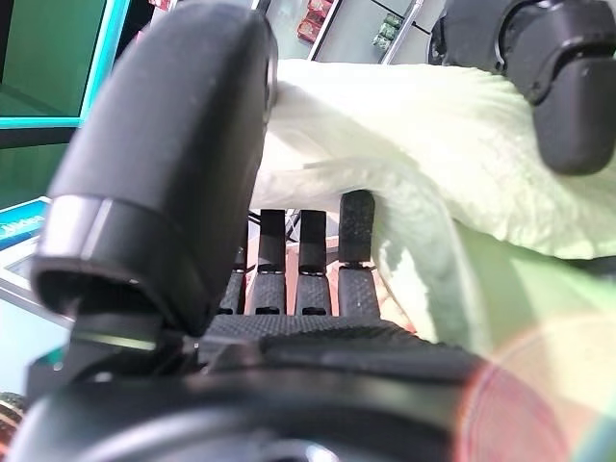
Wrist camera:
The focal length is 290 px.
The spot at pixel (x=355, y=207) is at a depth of 5 inches.
